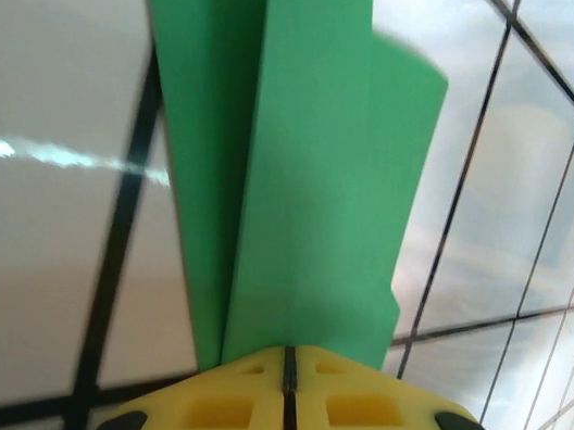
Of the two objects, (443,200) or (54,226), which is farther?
(443,200)

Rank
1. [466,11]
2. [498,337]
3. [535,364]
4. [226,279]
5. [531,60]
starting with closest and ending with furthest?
[226,279], [466,11], [531,60], [498,337], [535,364]

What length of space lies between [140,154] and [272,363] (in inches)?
1.77

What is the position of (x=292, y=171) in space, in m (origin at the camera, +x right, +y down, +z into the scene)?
(0.001, -0.008, 0.080)

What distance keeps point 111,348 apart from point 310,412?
0.032 m

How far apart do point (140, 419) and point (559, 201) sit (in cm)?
20.8

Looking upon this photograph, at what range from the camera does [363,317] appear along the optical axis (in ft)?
0.360

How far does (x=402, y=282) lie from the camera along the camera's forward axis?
0.122m

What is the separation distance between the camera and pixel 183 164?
6.6 centimetres

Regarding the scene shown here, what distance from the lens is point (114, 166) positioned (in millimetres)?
59

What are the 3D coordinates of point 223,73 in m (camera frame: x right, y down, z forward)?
(-0.010, -0.022, 0.066)

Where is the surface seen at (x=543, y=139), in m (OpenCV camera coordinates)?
(0.100, -0.029, 0.166)

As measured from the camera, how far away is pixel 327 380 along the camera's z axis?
0.074 m

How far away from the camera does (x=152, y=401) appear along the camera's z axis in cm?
6.7

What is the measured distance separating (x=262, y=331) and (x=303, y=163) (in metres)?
0.034

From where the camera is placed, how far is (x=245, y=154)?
2.88 inches

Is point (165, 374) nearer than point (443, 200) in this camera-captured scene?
Yes

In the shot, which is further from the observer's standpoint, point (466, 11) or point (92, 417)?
point (466, 11)

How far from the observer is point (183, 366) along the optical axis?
0.077 m

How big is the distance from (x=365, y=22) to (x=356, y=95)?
1.3 centimetres

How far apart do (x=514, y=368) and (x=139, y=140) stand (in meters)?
0.237

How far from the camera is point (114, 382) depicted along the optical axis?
0.224 ft

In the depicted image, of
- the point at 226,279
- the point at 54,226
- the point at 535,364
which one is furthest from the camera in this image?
the point at 535,364
